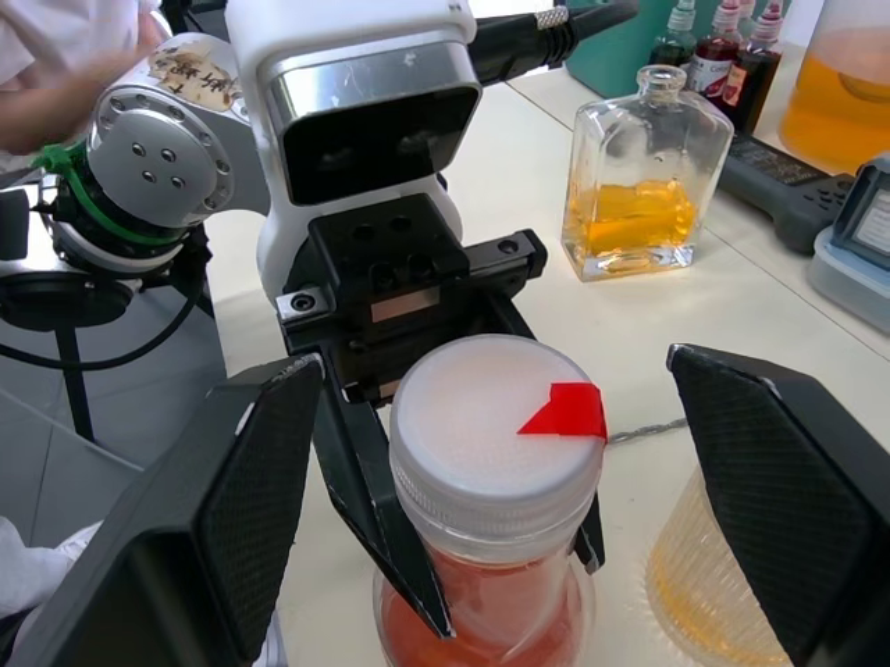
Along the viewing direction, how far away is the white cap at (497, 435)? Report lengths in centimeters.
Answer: Roughly 9.9 centimeters.
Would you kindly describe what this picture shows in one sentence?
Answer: A white and black robot gripper is around a clear container with a white lid and a piece of red tape, above a pale table with bottles and containers of coloured liquid.
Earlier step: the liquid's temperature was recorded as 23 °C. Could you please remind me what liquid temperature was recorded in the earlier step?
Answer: The recorded liquid temperature was 23 °C.
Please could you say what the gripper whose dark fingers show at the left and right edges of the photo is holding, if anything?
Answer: Nothing, its fingers are open
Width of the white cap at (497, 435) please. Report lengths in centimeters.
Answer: Roughly 3.9 centimeters.
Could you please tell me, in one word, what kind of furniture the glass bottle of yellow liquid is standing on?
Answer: Table
